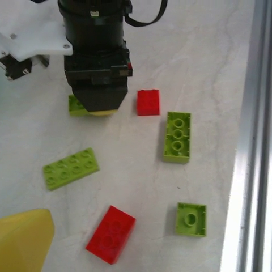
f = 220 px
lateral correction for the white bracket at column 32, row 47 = Left
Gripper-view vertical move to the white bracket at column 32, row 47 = Up
